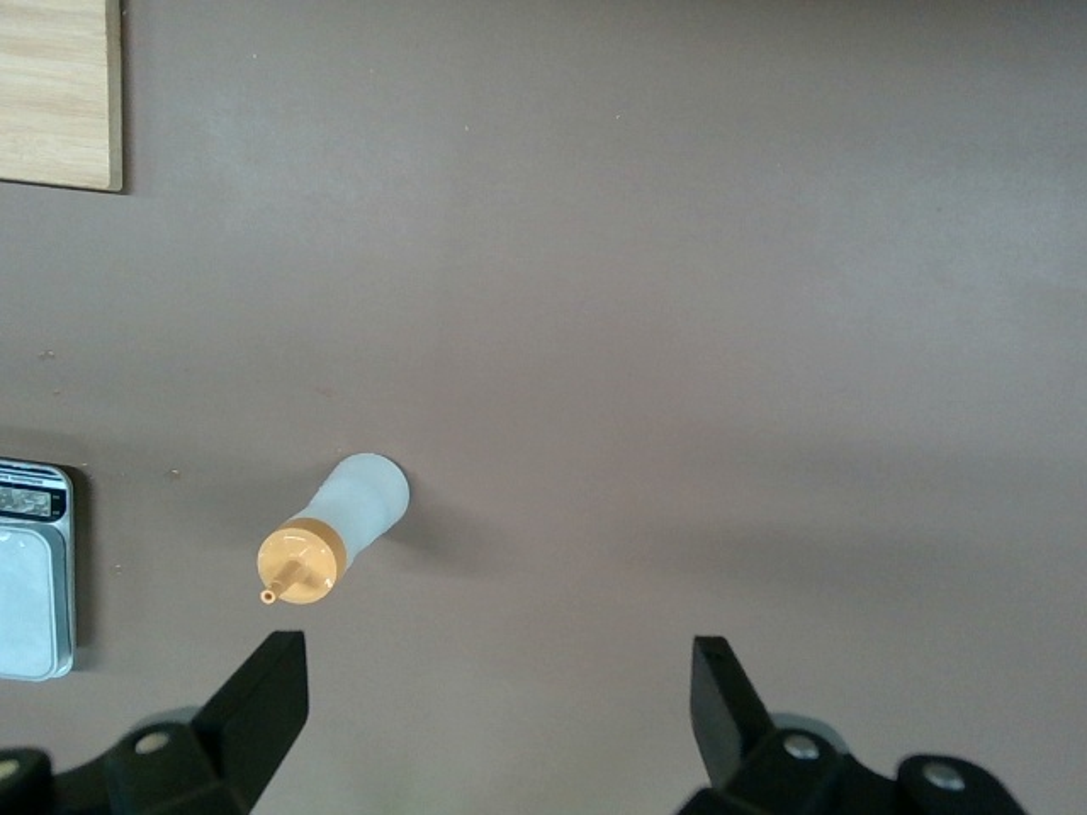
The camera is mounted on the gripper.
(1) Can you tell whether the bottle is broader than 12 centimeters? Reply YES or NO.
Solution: NO
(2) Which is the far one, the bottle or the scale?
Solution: The farther one is the scale.
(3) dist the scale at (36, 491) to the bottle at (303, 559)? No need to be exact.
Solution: It's about 33 centimeters.
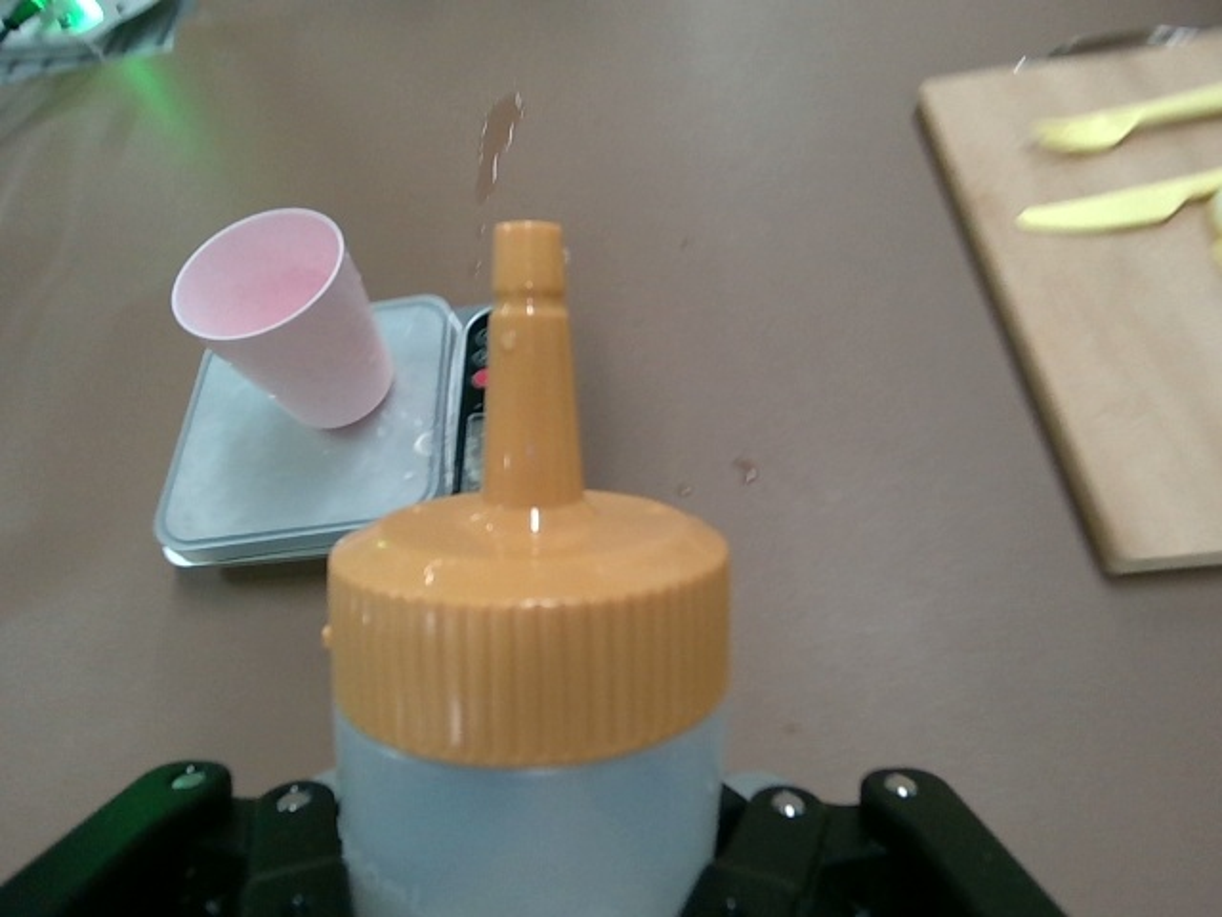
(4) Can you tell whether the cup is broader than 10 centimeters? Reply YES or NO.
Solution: NO
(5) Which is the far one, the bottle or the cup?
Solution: The farther one is the cup.
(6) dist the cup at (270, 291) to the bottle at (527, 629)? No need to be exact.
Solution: It's about 33 centimeters.
